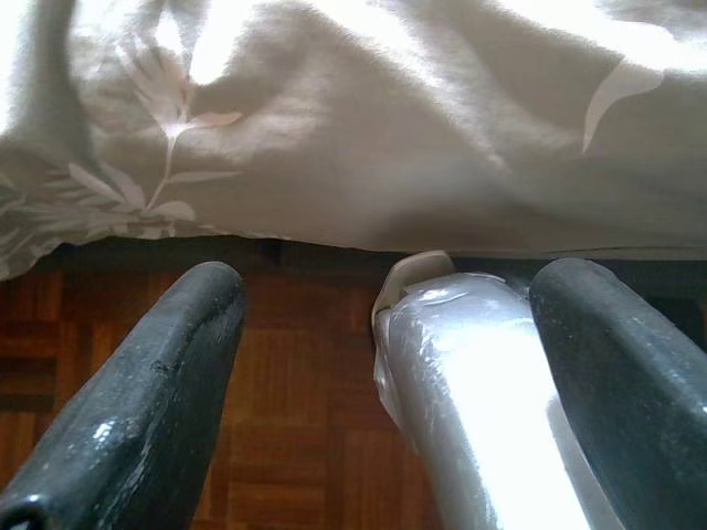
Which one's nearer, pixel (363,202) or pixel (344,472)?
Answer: pixel (363,202)
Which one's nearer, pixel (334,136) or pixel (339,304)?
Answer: pixel (334,136)
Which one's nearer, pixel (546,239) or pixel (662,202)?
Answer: pixel (662,202)
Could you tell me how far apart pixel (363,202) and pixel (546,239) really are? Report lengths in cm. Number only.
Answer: 11.2
